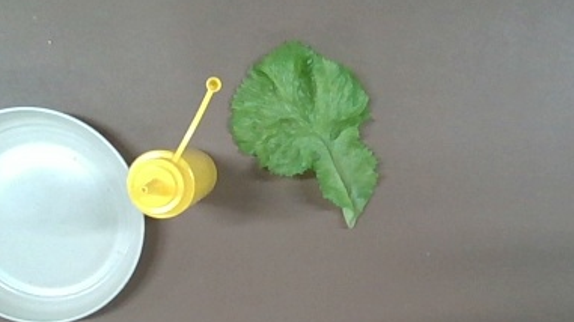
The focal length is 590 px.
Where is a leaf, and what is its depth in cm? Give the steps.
Pixel: (302, 104)
Endpoints: (245, 76), (375, 166)
Apparent span = √((375 - 245)² + (166 - 76)²) = 158 px
True span ≈ 14.2 cm
Depth = focal length · true span / apparent span = 590 · 14.2 / 158 = 53.0 cm
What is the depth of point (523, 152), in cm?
53.8
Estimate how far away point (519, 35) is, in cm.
52.0
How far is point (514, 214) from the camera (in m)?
0.549
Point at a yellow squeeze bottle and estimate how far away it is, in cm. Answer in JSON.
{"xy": [167, 182], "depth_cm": 39.6}
